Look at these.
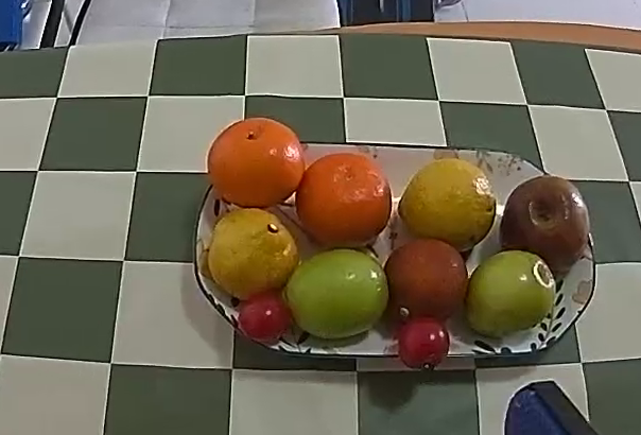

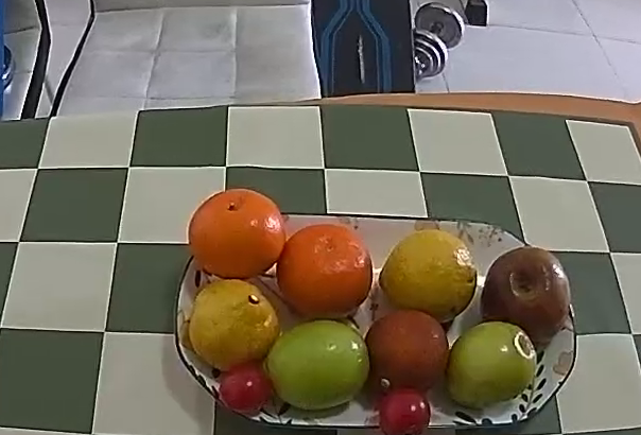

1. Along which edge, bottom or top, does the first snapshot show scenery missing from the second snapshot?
bottom
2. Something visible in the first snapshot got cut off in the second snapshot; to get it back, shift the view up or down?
down
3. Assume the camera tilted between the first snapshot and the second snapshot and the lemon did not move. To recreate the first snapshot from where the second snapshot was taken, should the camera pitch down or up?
down
